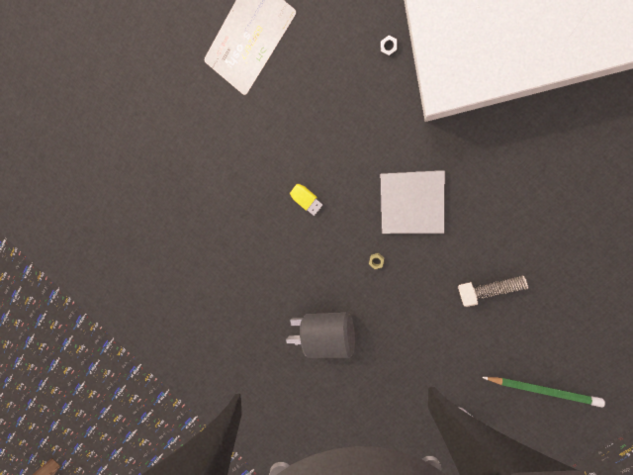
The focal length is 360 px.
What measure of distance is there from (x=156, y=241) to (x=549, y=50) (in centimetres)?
39.8

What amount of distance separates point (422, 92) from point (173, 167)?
265 millimetres

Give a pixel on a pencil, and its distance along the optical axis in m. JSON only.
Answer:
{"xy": [548, 391], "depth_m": 0.332}

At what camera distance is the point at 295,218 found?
365mm

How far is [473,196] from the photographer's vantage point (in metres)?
0.316

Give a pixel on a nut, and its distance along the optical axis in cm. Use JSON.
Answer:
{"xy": [376, 265], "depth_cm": 35.0}

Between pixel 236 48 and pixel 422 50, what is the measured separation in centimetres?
18.0

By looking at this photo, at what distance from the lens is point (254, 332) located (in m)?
0.411

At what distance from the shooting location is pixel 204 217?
39.3 centimetres

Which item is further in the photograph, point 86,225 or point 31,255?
point 31,255

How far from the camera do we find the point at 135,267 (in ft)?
1.424

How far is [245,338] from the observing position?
416mm

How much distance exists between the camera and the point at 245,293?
1.317 feet

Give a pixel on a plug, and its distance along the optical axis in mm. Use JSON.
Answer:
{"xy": [324, 334], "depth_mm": 346}

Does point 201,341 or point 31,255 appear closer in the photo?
point 201,341

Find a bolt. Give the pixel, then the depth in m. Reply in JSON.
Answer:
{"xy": [490, 290], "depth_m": 0.319}

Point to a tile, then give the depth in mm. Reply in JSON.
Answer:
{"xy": [412, 202], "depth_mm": 324}

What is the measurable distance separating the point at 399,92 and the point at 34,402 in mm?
2330

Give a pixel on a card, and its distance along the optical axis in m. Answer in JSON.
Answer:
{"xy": [248, 40], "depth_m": 0.335}

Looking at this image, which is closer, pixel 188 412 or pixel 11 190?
pixel 11 190

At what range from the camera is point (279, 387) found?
419 mm

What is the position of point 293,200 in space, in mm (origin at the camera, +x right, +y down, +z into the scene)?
(-23, -37, 361)

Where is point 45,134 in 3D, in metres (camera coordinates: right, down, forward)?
(-0.314, -0.120, 0.422)
